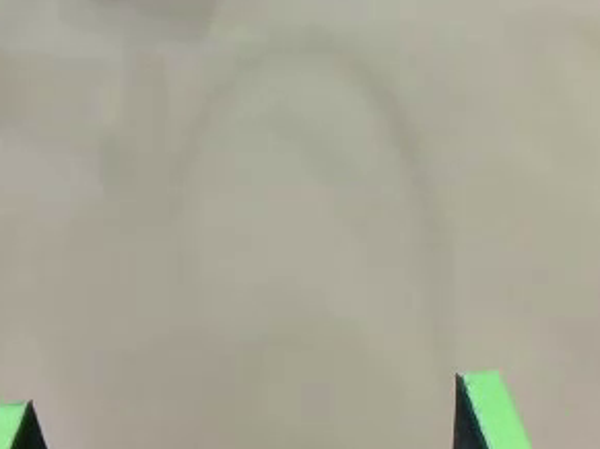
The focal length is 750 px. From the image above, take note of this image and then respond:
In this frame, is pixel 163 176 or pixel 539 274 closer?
pixel 539 274

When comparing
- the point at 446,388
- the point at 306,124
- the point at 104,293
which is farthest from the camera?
the point at 306,124

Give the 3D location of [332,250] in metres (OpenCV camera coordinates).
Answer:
(0.023, 0.018, 0.519)

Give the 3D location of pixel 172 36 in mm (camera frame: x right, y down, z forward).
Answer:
(-102, -153, 586)

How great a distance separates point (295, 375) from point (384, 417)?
6.5 centimetres

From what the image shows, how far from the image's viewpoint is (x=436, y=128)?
0.548 m

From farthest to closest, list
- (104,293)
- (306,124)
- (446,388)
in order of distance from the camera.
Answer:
(306,124)
(104,293)
(446,388)

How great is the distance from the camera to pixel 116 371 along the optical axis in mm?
494

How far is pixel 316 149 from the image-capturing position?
54.6 centimetres

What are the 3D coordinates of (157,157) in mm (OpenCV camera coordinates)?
(-106, -50, 549)

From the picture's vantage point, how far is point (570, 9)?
1.912ft

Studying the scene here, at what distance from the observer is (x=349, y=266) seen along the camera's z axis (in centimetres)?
51.5

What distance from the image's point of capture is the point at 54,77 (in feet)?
1.895

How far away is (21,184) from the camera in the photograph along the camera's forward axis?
545 millimetres

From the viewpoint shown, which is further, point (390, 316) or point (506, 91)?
point (506, 91)

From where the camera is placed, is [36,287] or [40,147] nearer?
[36,287]

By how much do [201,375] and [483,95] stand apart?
0.965 ft

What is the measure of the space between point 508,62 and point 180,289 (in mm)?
306

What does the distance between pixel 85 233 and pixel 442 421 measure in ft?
0.929

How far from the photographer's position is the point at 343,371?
1.606 ft

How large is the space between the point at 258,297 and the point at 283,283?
2.0cm

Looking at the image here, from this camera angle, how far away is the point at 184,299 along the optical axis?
511 millimetres

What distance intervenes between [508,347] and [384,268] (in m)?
0.101
